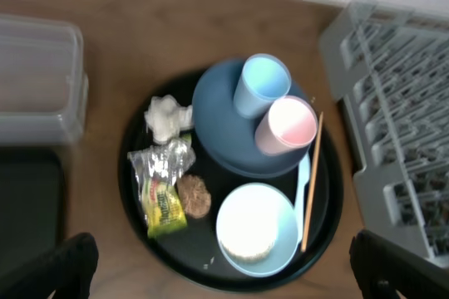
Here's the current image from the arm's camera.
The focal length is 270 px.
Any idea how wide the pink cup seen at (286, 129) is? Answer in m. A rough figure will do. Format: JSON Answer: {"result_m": 0.09}
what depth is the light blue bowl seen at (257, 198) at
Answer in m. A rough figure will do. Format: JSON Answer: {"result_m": 0.40}
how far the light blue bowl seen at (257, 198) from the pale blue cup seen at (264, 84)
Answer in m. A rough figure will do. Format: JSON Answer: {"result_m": 0.18}
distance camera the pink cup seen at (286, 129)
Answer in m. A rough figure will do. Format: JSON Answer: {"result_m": 0.41}
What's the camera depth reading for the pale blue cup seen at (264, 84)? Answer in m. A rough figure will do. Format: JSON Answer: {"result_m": 0.44}
